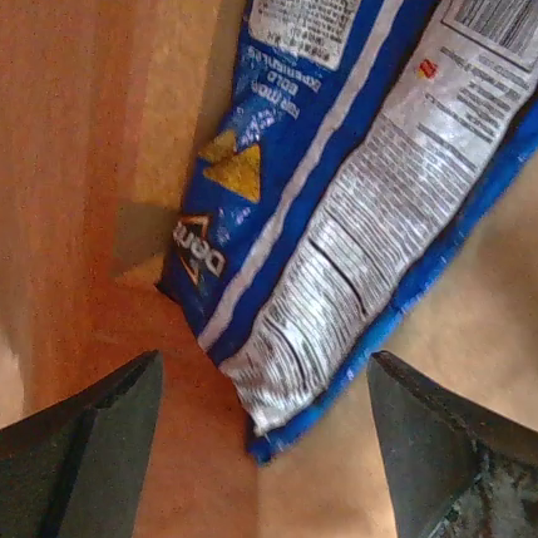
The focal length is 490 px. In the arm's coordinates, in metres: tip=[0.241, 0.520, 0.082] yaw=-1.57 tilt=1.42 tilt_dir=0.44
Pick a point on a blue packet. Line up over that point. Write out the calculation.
Blue packet: pixel (386, 116)
Spot straight below the gripper: (454, 371)
Offset right in the picture ≈ -0.013 m
Offset up in the picture ≈ 0.108 m
Picture right, in the arm's axes = (cos(yaw), sin(yaw)) = (cos(-1.57), sin(-1.57)) = (0.001, -1.000)
Picture up, in the arm's axes = (-sin(yaw), cos(yaw)) = (1.000, 0.001)
Move = offset right × picture right + offset up × picture up = -0.013 × (0.001, -1.000) + 0.108 × (1.000, 0.001) = (0.108, 0.013) m
New position = tip + move = (0.241, 0.520) + (0.108, 0.013) = (0.349, 0.533) m
Distance to move = √(0.108² + 0.013²) = 0.109 m
Already lined up (within 0.02 m)? 0.109 ≥ 0.02, so no
